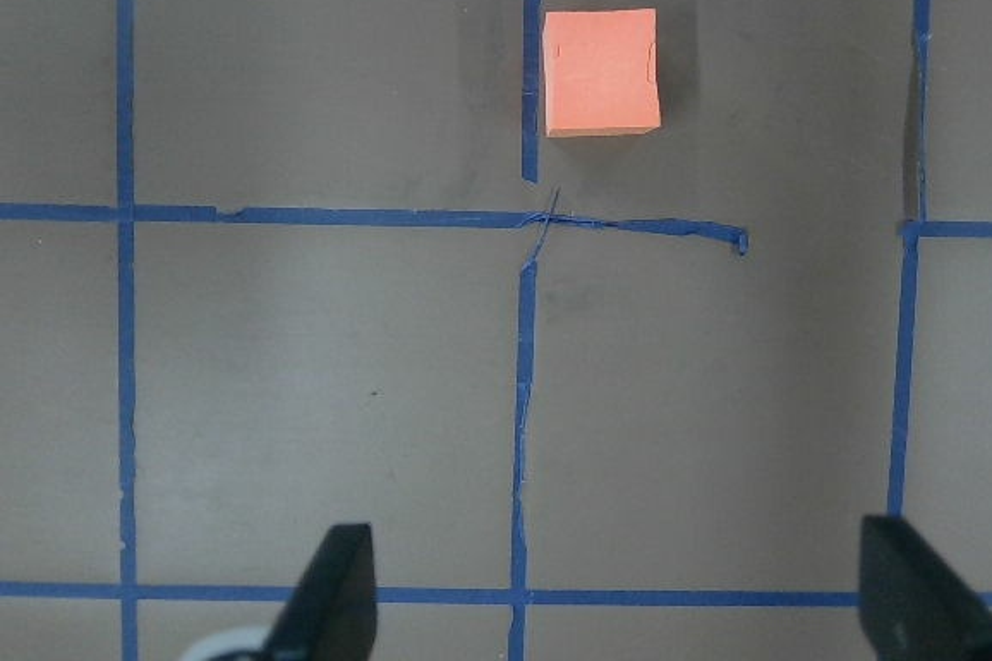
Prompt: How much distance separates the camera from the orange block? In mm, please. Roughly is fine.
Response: 427 millimetres

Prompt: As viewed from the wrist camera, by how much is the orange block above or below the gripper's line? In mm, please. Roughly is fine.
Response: up: 136 millimetres

